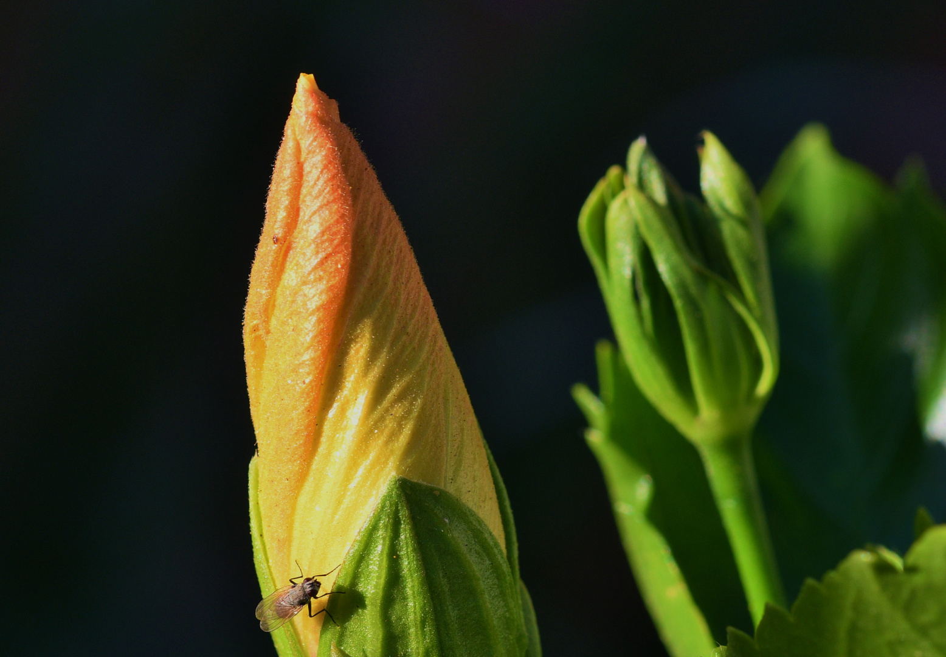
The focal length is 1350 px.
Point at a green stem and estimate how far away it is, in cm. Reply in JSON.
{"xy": [745, 520], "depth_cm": 10.2}
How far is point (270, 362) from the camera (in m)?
0.088
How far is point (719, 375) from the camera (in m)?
0.100
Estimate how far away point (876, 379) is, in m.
0.133
